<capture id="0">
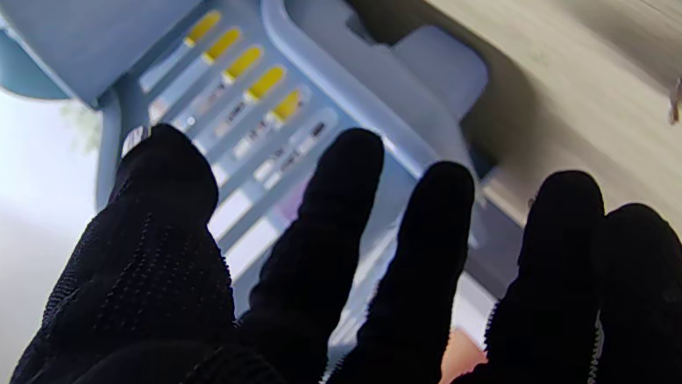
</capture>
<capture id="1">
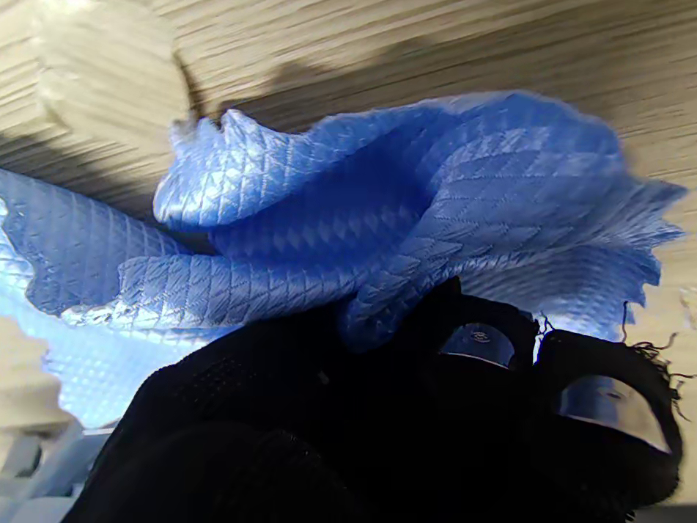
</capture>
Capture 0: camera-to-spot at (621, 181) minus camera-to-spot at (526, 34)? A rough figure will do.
The depth gap between the spot at (526, 34) and the farther spot at (621, 181) is 50 millimeters.
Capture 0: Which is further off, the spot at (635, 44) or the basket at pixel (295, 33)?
Of the two, the spot at (635, 44) and the basket at pixel (295, 33), the farther is the basket at pixel (295, 33).
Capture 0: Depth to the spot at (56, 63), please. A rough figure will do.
The spot at (56, 63) appears at a camera distance of 228 millimeters.
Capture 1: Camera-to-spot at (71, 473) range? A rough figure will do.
The depth at the spot at (71, 473) is 229 millimeters.
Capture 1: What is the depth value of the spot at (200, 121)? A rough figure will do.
From the lens, the spot at (200, 121) is about 82 millimeters away.
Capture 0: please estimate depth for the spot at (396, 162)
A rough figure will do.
The camera sees the spot at (396, 162) at a depth of 227 millimeters.
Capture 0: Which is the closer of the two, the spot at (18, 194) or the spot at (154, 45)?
Looking at the spot at (18, 194) and the spot at (154, 45), what sits nearer the lens is the spot at (154, 45).
